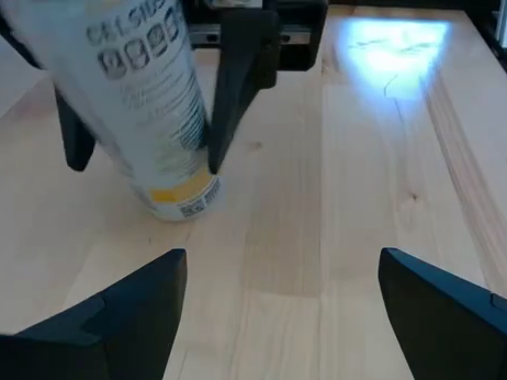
Compared with the jaws, the can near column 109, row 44 is off to the left.
The depth of the can is 0.12 metres.
In the wrist camera image, pointing straight at the can requires the gripper to move up.
